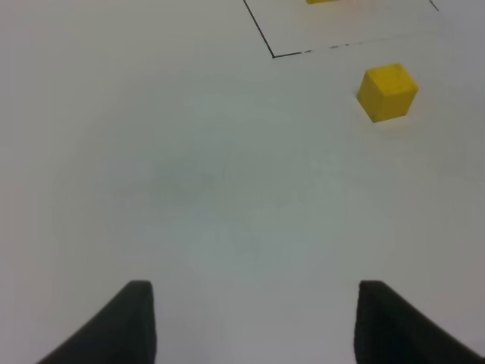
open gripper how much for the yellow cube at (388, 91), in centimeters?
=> 6.0
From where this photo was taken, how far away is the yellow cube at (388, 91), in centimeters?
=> 45.1
